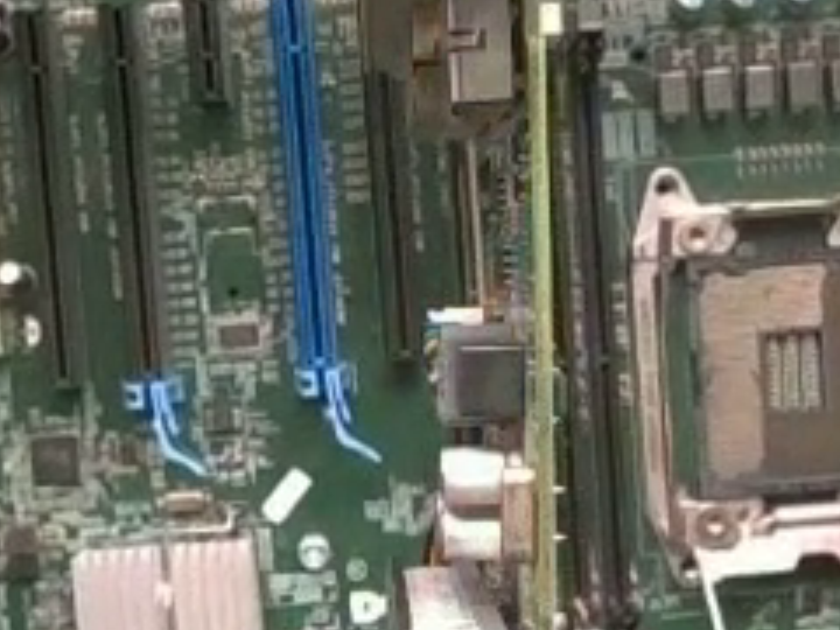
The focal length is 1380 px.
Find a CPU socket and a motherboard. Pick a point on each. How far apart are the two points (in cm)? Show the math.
CPU socket: at (792, 400), depth ≈ 34.0 cm
Motherboard: at (194, 295), depth ≈ 33.6 cm
Gap across the image ≈ 14.9 cm
Depth gap = 34.0 − 33.6 = 0.4 cm
Distance = √(gap across the image² + depth gap²) = √(14.9² + 0.4²) = 14.9 cm
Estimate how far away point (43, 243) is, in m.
0.331
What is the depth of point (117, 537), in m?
0.340
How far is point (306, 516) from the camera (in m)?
0.340
